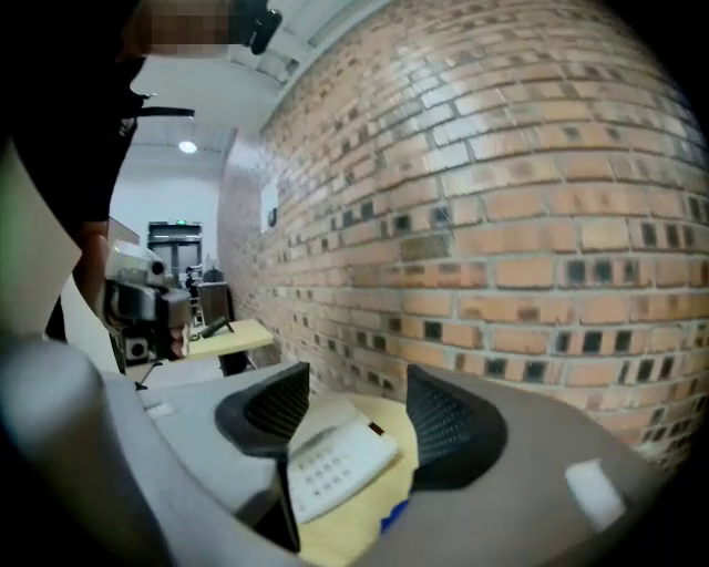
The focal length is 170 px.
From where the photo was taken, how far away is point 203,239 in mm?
4048

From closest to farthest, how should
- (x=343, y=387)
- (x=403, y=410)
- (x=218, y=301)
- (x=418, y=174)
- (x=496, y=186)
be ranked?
(x=496, y=186) < (x=418, y=174) < (x=403, y=410) < (x=343, y=387) < (x=218, y=301)

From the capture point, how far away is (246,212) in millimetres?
1349

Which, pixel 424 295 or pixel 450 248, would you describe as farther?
pixel 424 295

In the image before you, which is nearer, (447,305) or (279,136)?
(447,305)

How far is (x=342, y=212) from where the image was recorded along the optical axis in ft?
1.653

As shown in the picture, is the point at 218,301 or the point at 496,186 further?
the point at 218,301

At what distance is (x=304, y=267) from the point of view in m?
0.687

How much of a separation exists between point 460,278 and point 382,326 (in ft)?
0.756

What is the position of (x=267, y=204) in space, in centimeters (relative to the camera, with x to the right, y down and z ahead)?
(-57.2, -51.4, 95.1)

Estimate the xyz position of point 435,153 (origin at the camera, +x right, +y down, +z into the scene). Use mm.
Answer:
(178, -290, 296)

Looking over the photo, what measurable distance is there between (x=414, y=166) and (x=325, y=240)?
1.203 feet

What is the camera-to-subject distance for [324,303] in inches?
24.03

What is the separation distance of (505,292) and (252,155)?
2144 mm

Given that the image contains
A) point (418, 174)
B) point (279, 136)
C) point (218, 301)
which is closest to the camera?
point (418, 174)

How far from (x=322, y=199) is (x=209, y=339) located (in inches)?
39.76

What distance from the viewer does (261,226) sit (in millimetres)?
1035

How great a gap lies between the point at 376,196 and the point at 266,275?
2.964 feet

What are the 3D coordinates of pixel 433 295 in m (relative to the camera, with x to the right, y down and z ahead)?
(0.168, 0.025, 0.342)

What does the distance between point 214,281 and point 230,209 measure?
1.723 meters

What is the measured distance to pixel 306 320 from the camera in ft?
2.337

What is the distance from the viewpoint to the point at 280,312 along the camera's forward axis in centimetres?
90.2

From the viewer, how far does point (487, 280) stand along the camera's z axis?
0.267 metres
